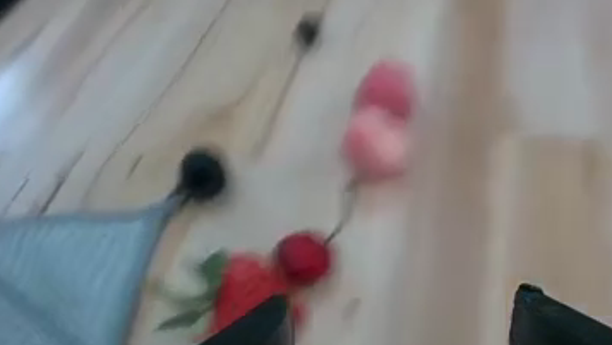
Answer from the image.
**Is the red cherry at <304, 258> positioned less than 20 centimetres from the arm's fingertips? Answer in JSON.**
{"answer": true}

